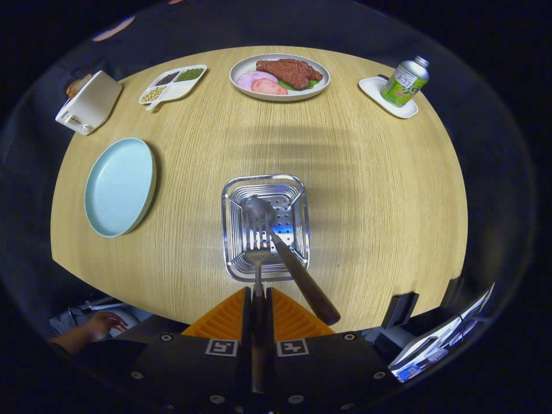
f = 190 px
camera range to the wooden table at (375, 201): 0.27 m
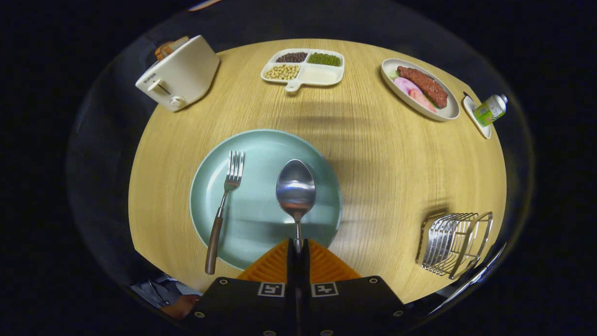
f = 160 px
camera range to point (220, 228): 0.18 m
